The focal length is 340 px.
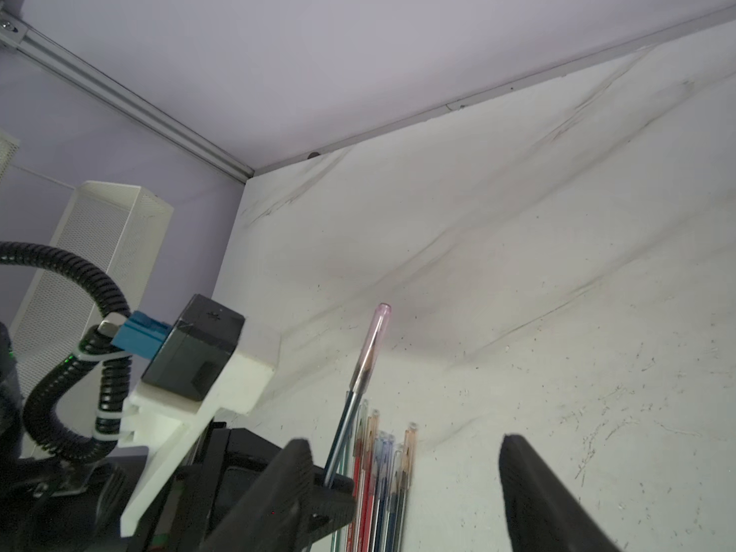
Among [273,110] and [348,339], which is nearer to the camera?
[348,339]

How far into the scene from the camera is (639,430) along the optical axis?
22.3cm

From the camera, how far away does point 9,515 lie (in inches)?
6.38

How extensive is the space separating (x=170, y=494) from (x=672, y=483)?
0.296m

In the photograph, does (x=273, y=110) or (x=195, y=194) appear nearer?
(x=273, y=110)

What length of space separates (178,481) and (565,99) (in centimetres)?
42.5

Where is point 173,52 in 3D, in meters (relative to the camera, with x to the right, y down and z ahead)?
(-0.274, -0.300, 0.501)

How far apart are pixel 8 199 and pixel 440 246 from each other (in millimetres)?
595

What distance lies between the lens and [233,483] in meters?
0.180

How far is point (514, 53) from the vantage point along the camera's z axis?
36.6 cm

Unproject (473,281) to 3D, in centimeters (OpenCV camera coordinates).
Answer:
(11.0, 0.5, 33.7)

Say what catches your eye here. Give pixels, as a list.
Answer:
- cover (375,335)

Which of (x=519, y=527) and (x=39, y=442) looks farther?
(x=39, y=442)

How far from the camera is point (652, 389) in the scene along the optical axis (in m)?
0.224

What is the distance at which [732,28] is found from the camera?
24.8 centimetres

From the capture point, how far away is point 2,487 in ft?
0.531

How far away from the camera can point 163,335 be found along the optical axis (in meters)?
0.153

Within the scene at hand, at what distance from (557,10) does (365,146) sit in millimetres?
288
